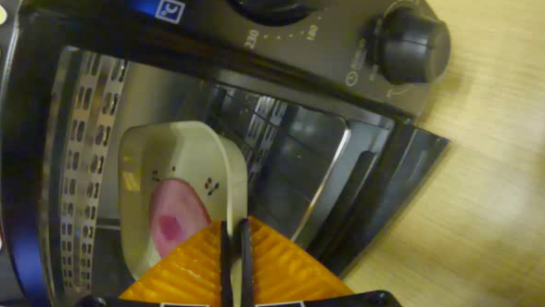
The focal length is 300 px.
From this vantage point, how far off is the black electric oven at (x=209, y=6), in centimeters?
6.0
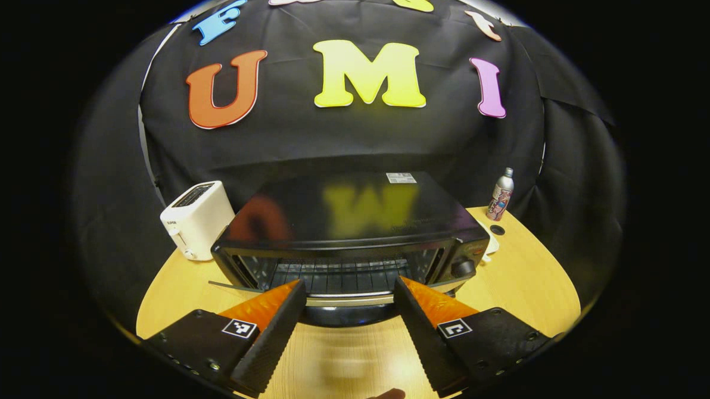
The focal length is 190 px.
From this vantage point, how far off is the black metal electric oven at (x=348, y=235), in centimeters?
17.5
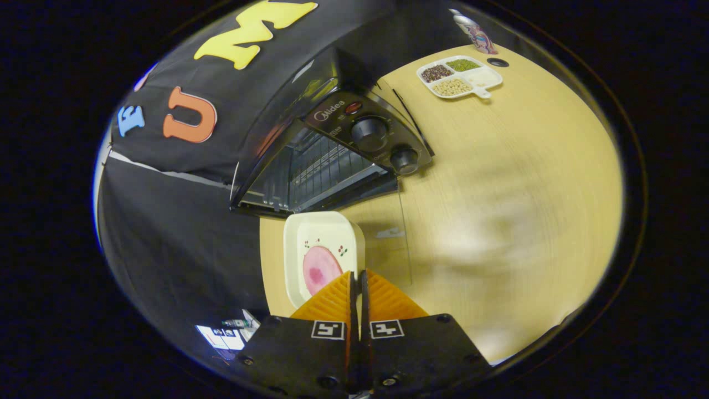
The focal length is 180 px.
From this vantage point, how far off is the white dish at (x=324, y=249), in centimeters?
18.6
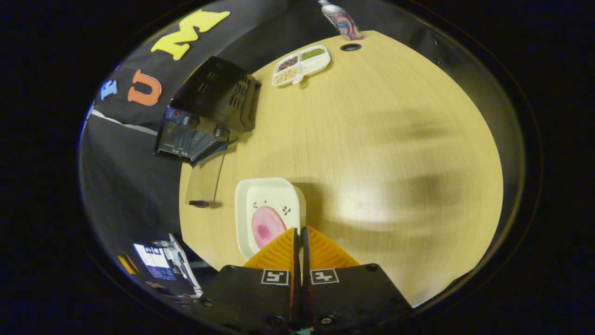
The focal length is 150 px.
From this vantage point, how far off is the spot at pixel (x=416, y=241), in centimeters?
6.7
